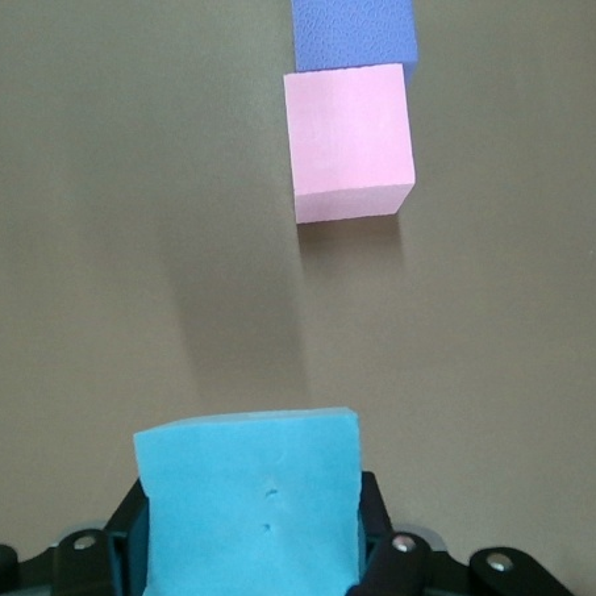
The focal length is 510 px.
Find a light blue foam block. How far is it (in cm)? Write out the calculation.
Location: (254, 492)
Opposite edges: (150, 527), (356, 518)
Size in pixels = sqrt((356 - 150)^2 + (527 - 518)^2) = 206 px
True size: about 5.5 cm
Distance from the camera = focal length * true size / size in pixels = 510 * 5.5 / 206 = 13.6 cm
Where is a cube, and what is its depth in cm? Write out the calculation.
Location: (347, 115)
Opposite edges: (343, 70), (357, 215)
Size in pixels = sqrt((357 - 343)^2 + (215 - 70)^2) = 146 px
True size: about 7.6 cm
Distance from the camera = focal length * true size / size in pixels = 510 * 7.6 / 146 = 26.5 cm
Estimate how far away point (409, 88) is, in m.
0.309
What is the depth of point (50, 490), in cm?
30.9
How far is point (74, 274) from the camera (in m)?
0.314
